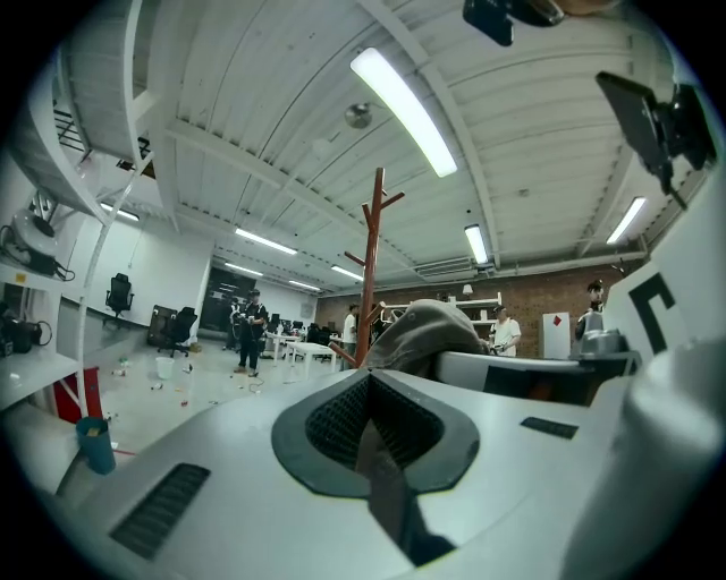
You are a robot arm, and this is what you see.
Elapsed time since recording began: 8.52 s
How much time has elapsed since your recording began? 8.52 s have elapsed since the recording began.
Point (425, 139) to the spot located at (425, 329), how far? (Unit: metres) Roughly 1.45 m.
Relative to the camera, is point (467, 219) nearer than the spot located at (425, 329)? No.
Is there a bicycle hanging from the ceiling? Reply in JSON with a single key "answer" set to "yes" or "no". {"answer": "no"}
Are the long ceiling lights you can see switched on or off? The long ceiling lights are switched on.
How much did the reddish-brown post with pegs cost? Can't tell from the photo.
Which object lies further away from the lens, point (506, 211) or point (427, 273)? Point (427, 273).
